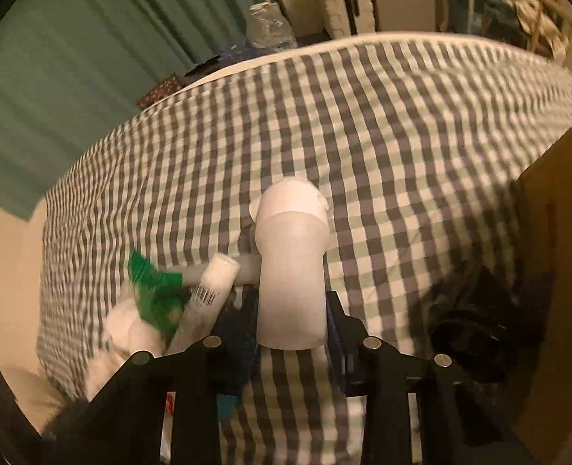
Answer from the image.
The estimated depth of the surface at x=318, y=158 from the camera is 17.9 centimeters.
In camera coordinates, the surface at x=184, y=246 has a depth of 19.5 centimeters.
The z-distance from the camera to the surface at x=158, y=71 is 123.1 centimeters.
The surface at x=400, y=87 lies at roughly 16.5 centimeters from the camera.
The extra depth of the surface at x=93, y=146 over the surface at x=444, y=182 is 15.9 centimeters.
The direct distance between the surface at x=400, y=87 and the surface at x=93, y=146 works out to 46.1 centimeters.
